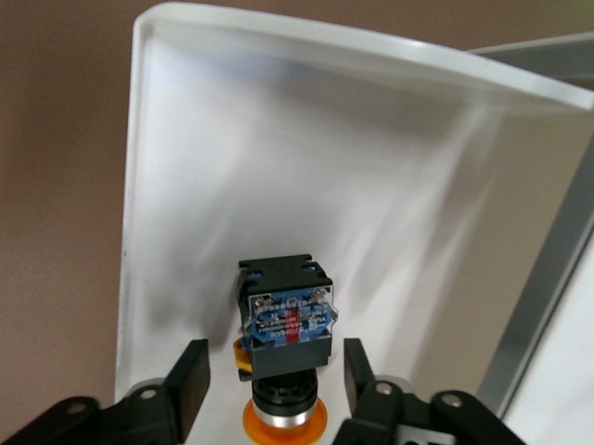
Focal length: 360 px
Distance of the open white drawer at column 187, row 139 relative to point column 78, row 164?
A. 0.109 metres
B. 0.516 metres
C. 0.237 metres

C.

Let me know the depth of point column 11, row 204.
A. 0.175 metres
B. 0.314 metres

B.

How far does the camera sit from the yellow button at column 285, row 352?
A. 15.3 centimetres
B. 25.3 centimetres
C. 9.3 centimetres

A.

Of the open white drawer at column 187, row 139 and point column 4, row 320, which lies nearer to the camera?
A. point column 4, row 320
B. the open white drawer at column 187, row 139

B.

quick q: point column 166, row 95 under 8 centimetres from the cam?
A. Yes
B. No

B.

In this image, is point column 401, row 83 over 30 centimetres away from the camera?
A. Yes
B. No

B.

